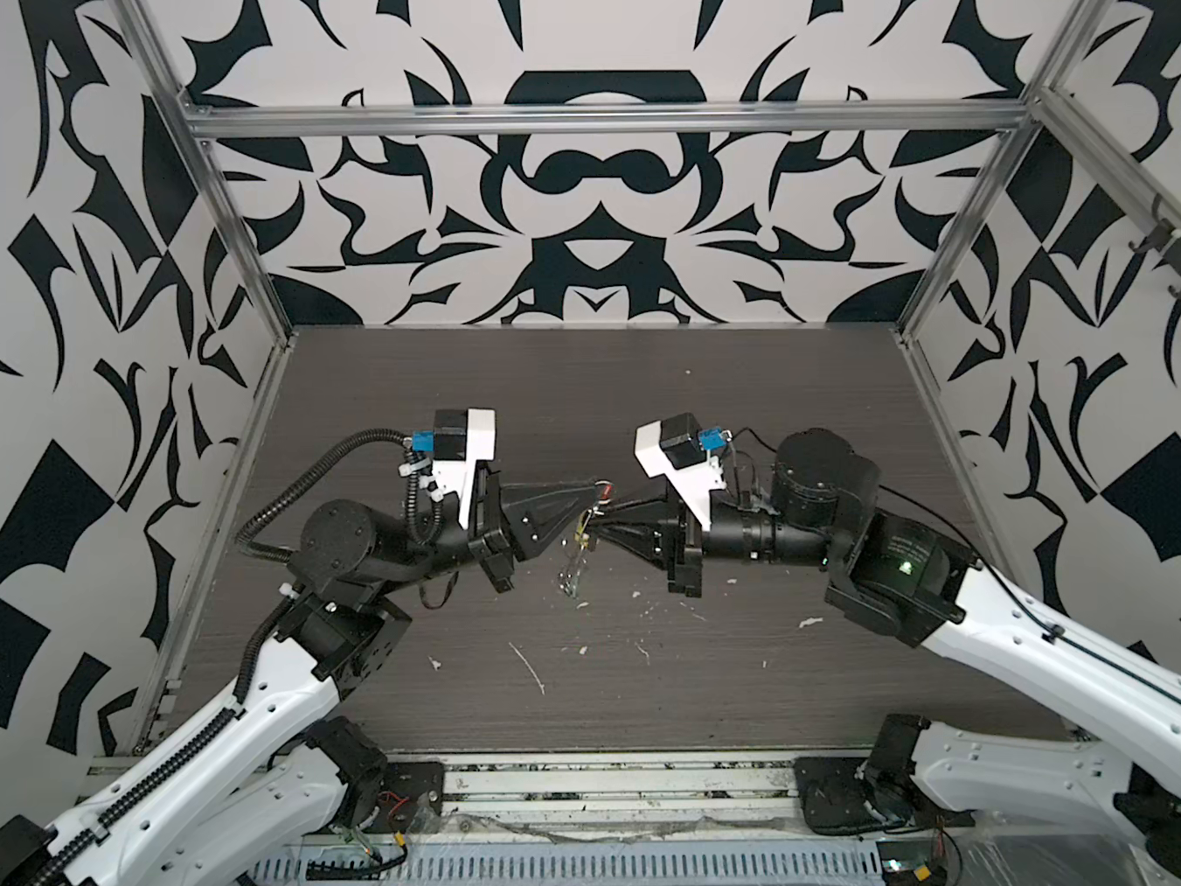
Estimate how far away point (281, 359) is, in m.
1.251
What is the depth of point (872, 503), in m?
0.480
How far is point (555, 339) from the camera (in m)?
1.267
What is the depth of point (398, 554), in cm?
51.2
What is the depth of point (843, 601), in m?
0.495
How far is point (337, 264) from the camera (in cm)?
116.6
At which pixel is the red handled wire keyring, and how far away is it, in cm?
(621, 605), 89.7 cm
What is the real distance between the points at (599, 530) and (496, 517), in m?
0.092
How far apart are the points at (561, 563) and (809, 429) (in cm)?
22.5
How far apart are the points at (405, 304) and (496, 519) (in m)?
0.818
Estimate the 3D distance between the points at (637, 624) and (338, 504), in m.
0.530
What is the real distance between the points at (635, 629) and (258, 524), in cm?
59.3
